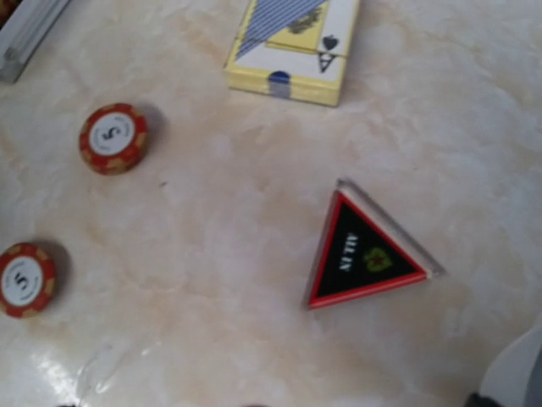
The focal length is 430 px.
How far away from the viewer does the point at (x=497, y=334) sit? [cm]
19.4
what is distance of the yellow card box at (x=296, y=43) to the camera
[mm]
234
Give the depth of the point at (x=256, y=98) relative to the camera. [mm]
248
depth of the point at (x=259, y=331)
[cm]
20.6
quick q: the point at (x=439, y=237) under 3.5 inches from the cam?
Nope.
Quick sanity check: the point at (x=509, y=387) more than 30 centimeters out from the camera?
Nope.
